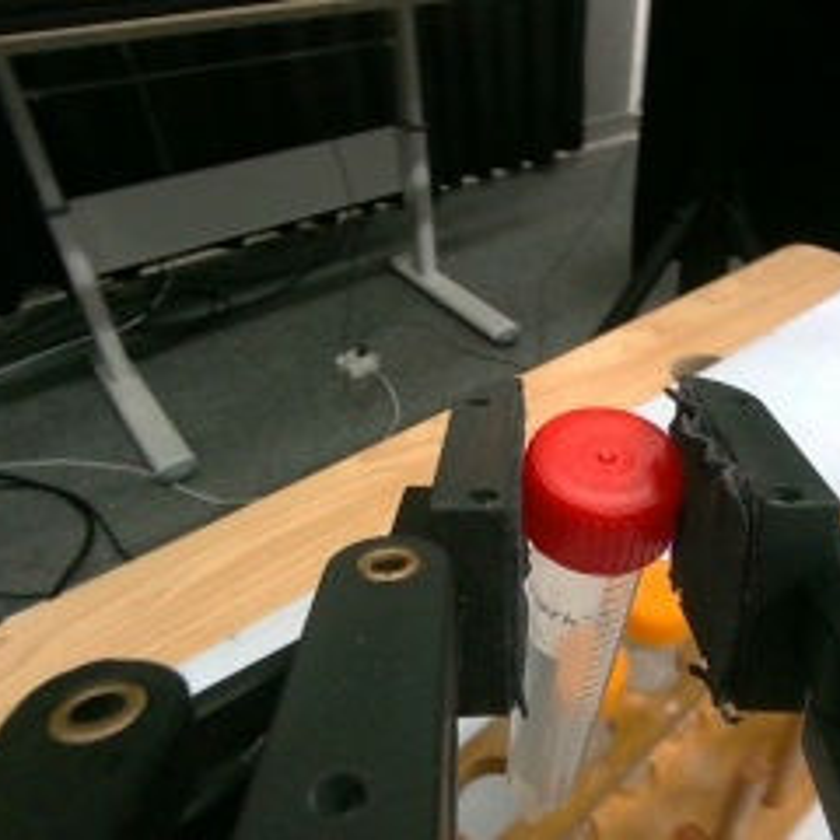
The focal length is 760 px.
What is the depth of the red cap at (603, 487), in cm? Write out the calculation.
Actual size: about 2.0 cm
Opposite edges: (603, 411), (603, 575)
Apparent size = 575 - 411 = 164 px
Distance = focal length * actual size / apparent size = 760 * 2.0 / 164 = 9.3 cm
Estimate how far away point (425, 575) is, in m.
0.07
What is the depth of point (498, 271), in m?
2.02
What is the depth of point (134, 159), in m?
1.75
